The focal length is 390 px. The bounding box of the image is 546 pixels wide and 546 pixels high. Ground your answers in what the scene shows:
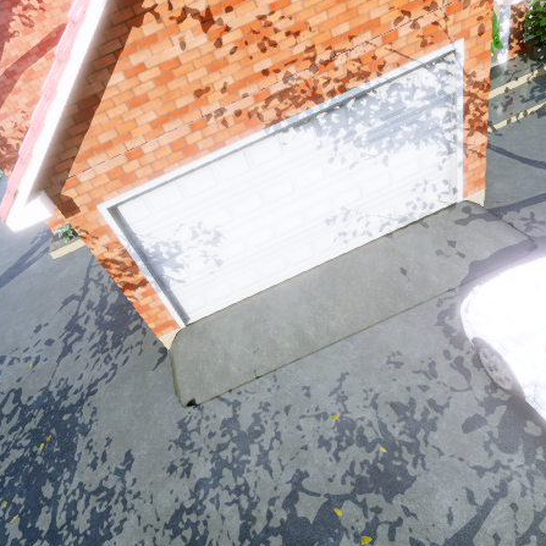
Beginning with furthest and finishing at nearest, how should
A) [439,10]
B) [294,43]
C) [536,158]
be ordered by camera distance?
[536,158], [439,10], [294,43]

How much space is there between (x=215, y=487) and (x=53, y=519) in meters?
2.32

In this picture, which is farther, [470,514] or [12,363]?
[12,363]

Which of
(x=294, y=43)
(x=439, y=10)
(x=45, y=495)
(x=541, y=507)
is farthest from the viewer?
(x=45, y=495)

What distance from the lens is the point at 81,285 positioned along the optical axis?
354 inches

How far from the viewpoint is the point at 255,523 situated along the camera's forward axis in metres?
4.47

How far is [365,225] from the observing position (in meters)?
6.60

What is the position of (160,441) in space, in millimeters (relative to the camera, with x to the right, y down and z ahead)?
(-1604, 2367, 5502)

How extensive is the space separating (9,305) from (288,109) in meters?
8.57

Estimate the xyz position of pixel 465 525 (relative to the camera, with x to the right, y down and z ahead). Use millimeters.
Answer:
(1817, 2401, 4004)

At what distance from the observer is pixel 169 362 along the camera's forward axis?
256 inches

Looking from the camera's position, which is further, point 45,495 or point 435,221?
point 435,221

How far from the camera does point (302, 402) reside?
535 centimetres

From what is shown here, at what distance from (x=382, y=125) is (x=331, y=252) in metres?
2.14

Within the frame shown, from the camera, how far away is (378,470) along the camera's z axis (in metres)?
4.53

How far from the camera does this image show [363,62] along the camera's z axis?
4878mm

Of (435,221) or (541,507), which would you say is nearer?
(541,507)

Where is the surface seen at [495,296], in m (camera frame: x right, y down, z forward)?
(2.52, 0.25, 4.72)

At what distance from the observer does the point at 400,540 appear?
4.05m

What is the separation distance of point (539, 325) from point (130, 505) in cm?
518

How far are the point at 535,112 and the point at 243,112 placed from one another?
715 centimetres

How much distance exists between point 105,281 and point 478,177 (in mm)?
7743

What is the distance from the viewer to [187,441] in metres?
5.39
